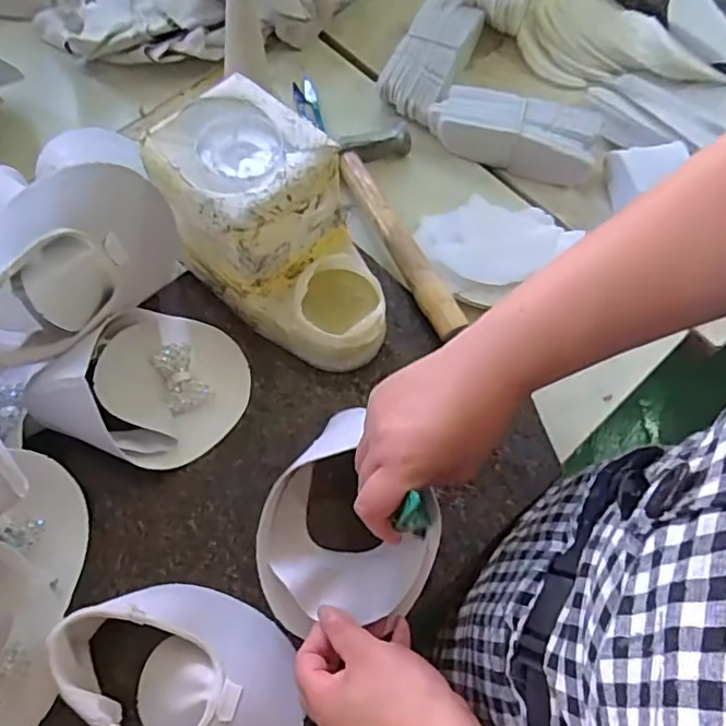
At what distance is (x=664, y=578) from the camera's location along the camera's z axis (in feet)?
0.659

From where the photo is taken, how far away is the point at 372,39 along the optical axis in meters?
0.734

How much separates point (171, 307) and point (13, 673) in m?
0.302

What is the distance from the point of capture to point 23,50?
65.7 cm

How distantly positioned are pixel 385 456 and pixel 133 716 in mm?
251

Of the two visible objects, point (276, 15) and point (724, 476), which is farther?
point (276, 15)

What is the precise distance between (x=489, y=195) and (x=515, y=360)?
327mm

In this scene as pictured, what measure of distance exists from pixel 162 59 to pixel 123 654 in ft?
1.833

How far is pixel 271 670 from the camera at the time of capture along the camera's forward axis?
0.394m

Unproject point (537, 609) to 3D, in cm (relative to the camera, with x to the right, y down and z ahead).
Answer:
(9.4, 13.4, 32.2)

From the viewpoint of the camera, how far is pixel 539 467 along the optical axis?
48.6 cm

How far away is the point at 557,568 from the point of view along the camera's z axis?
1.089 ft

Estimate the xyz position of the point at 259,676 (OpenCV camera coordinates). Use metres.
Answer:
(-0.070, 0.213, 0.389)

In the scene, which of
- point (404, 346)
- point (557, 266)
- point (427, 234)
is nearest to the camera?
point (557, 266)

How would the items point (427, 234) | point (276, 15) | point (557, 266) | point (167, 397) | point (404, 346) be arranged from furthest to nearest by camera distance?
1. point (276, 15)
2. point (427, 234)
3. point (404, 346)
4. point (167, 397)
5. point (557, 266)

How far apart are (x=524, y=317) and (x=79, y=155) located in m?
0.365

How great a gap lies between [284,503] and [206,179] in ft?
0.763

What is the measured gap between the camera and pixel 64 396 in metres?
0.418

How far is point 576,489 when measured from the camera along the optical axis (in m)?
0.377

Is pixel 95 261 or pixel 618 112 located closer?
pixel 95 261

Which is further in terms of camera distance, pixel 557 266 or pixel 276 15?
pixel 276 15

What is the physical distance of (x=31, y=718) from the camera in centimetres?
35.9

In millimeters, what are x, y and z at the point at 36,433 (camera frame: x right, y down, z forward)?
(-242, 53, 436)
